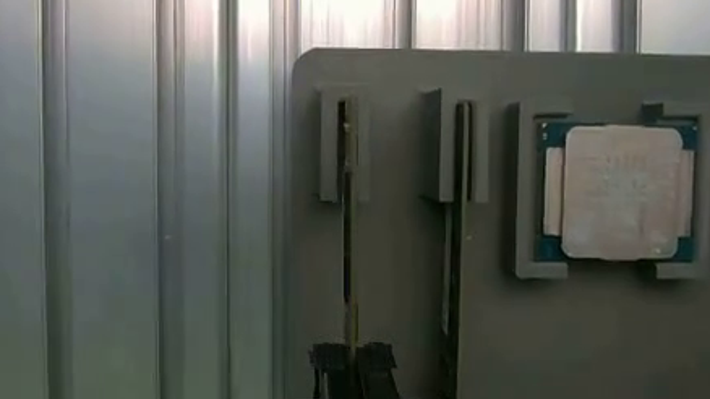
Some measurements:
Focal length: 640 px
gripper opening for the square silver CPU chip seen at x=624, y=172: 4 cm.
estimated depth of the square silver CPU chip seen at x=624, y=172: 20 cm.
